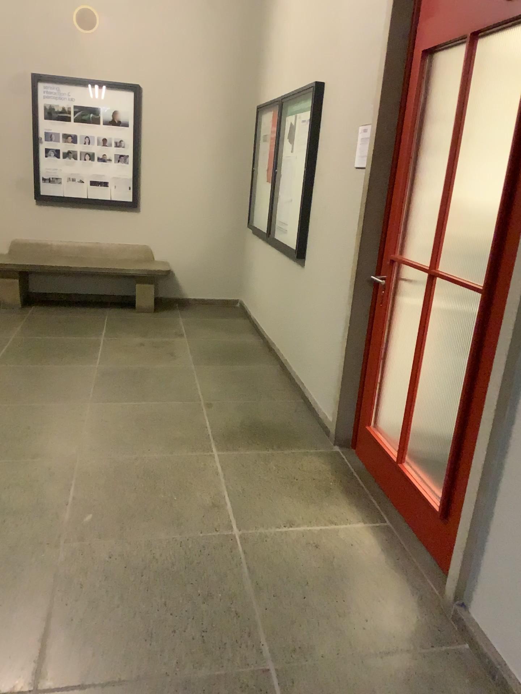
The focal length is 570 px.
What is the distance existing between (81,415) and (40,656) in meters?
1.72

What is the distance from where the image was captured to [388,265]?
2746 mm

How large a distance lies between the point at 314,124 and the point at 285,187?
2.50 ft

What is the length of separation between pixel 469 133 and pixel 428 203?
419mm

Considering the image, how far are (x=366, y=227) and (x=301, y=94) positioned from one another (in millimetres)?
1606

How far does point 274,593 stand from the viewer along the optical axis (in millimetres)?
2059

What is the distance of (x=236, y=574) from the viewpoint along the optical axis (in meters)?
2.14

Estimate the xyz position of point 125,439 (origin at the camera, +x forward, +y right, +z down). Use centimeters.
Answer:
(309, -73, 54)

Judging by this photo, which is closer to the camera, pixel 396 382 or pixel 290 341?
pixel 396 382

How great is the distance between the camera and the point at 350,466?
3.01 m

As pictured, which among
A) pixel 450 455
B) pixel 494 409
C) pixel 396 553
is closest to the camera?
pixel 494 409

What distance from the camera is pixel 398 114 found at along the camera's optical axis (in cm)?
268

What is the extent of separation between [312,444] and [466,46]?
2.06 metres

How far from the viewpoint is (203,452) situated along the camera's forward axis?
302 cm

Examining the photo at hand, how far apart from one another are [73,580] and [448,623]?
1325 mm

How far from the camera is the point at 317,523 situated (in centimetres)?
249

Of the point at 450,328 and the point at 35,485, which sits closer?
the point at 450,328

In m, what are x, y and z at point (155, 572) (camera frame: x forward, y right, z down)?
(2.12, -0.39, 0.86)

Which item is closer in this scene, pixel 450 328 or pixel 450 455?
pixel 450 455

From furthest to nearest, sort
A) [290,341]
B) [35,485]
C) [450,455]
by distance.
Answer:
[290,341] > [35,485] > [450,455]

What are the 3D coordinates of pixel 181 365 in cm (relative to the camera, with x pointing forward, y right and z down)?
(425, -58, 20)

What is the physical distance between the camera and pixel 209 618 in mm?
1924

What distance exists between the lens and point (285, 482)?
9.19 ft
